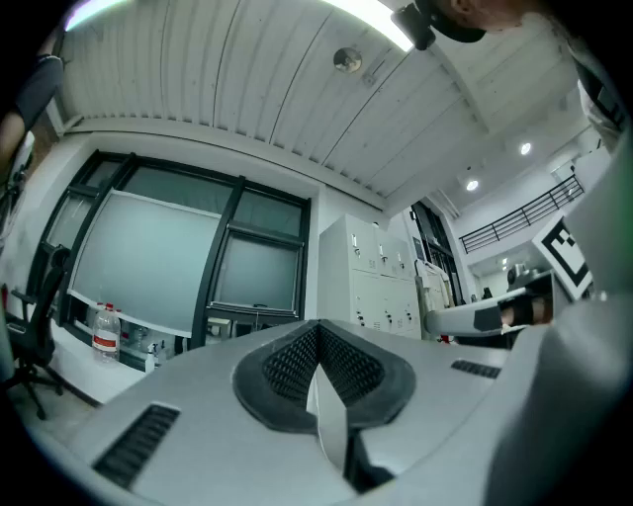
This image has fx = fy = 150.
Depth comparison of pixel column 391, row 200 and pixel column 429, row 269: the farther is pixel column 391, row 200.
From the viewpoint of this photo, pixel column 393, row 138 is 1.42 m away.
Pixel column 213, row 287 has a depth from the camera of 1.11 m.
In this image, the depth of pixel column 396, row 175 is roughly 1.91 m.
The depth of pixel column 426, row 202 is 4.87 m.
